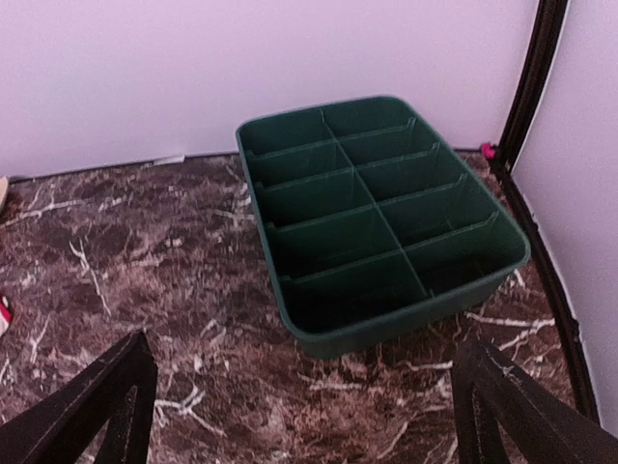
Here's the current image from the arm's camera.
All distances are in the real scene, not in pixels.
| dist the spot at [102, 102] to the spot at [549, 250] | 0.748m. |
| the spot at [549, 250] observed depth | 0.407m. |
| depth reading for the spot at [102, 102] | 0.450m. |
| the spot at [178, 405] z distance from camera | 0.275m. |
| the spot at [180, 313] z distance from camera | 0.338m. |
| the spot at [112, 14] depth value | 0.340m. |
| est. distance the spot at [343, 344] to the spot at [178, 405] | 0.171m. |
